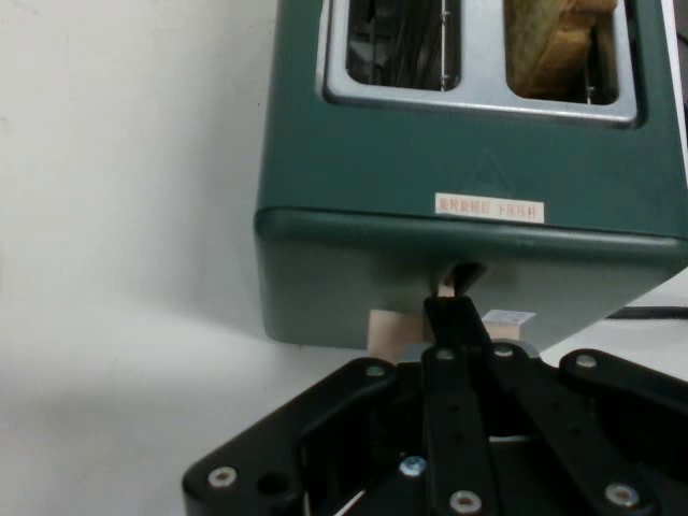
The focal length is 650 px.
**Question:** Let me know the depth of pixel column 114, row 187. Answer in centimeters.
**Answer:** It's 34.1 centimeters away.

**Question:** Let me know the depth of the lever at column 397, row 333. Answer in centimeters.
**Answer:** It's 22.8 centimeters away.

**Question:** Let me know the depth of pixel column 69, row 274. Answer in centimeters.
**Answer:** It's 32.4 centimeters away.

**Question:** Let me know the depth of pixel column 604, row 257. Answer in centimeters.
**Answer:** It's 18.3 centimeters away.

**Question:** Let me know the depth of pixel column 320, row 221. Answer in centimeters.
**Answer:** It's 17.5 centimeters away.

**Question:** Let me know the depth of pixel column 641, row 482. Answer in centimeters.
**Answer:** It's 9.5 centimeters away.

